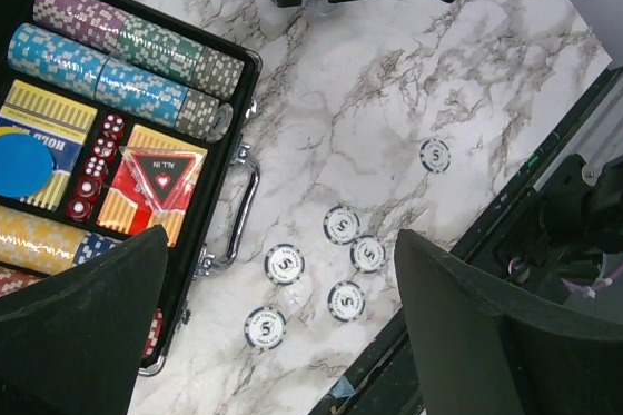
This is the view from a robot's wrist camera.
Centering the tool tip on the blue disc calls for a sideways translation of 8.3 inches left.
The approach-axis offset between the TCP and the blue disc is 5.6 inches.
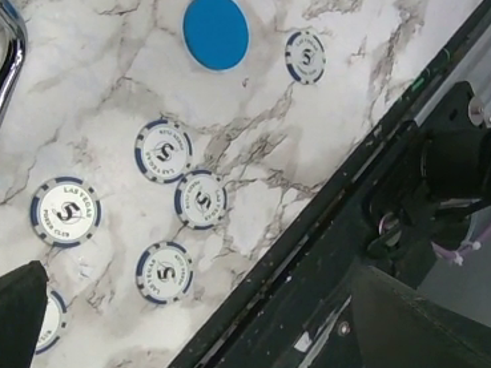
Centering the tool tip on the blue disc at pixel <214, 21> calls for a sideways translation of 0.1 inches right.
The approach-axis offset between the TCP and the blue disc at pixel <214, 21> is 9.4 inches.
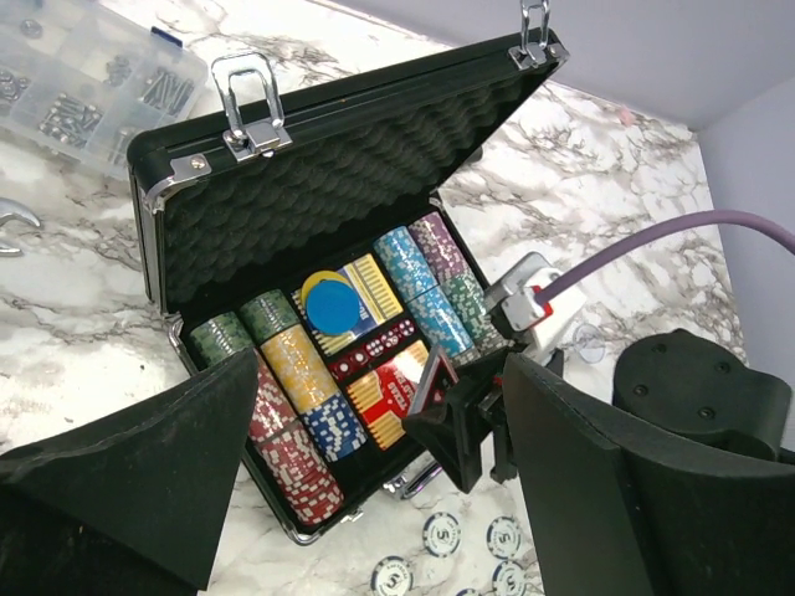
Centering the tool tip on the case at pixel <268, 193> calls for a sideways translation of 2.9 inches left.
The approach-axis offset between the TCP and the yellow disc at pixel <321, 276> is 8.7 inches.
